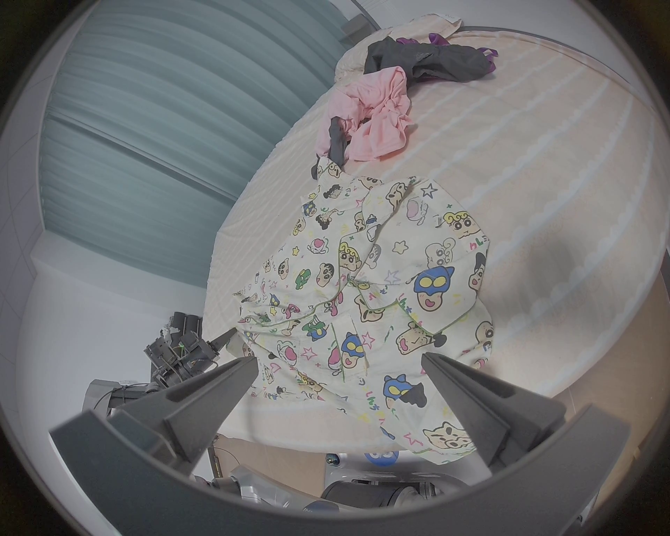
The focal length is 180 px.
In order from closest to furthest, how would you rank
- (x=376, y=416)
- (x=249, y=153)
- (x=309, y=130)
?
(x=376, y=416) → (x=309, y=130) → (x=249, y=153)

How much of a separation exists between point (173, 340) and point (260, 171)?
217.4cm

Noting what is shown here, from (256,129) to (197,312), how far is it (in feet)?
7.665

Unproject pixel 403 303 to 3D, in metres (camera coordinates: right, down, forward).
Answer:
(0.084, 0.042, 0.210)

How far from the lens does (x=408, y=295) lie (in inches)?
8.07

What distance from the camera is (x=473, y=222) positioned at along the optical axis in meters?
0.190

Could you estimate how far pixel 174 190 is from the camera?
1.207m

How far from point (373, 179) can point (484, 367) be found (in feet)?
1.077

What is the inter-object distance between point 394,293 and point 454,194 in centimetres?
16.6

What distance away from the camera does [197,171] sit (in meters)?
1.185

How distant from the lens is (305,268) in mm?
387

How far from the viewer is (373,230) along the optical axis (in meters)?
0.280

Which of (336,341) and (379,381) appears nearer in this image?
(379,381)

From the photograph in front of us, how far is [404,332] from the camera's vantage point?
0.205 metres

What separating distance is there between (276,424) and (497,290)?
463 mm

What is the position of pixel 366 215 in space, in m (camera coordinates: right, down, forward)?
(0.055, -0.090, 0.300)

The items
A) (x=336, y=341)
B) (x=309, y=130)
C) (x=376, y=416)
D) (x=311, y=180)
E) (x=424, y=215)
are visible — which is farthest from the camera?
(x=309, y=130)

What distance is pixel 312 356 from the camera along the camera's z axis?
292 mm

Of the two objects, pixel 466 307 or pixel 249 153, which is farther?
pixel 249 153

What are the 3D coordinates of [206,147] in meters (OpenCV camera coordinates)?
(-1.010, -0.960, 1.071)

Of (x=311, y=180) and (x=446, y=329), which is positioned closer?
(x=446, y=329)

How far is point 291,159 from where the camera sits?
2.272 ft

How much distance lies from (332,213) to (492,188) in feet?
0.959
